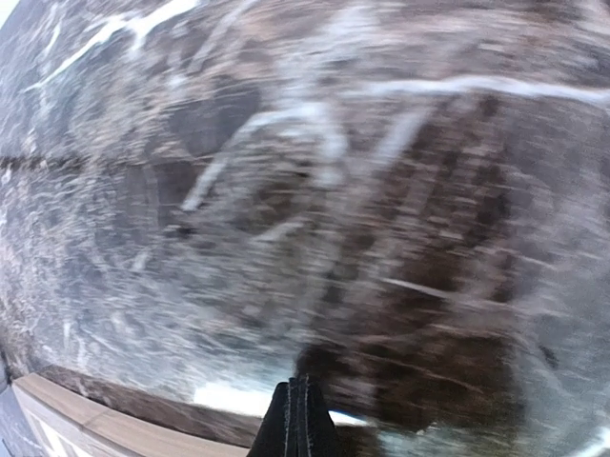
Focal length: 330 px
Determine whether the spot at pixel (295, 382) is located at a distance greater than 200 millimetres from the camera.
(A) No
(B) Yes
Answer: A
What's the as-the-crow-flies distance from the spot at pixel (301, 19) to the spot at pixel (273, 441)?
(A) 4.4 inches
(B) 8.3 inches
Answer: A
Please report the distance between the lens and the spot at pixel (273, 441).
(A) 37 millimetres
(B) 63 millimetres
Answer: B
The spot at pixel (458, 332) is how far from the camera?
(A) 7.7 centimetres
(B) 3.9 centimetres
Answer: A
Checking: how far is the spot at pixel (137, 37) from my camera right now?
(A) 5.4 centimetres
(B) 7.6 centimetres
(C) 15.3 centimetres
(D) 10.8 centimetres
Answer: D
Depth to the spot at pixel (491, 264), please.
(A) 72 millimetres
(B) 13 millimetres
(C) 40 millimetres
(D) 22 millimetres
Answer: A
